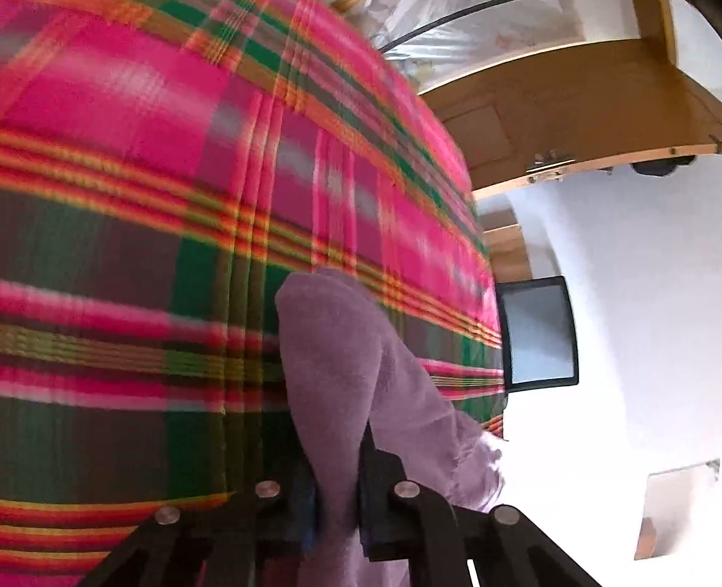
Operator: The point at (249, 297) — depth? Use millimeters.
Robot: 151 millimeters
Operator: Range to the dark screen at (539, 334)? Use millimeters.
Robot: 1141 millimeters
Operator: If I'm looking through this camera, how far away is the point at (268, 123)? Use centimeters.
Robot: 18.8 centimeters
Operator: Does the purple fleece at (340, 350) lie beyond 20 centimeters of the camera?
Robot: no
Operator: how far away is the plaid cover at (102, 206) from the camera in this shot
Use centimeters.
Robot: 9.8 centimeters
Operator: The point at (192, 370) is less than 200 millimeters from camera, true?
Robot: yes
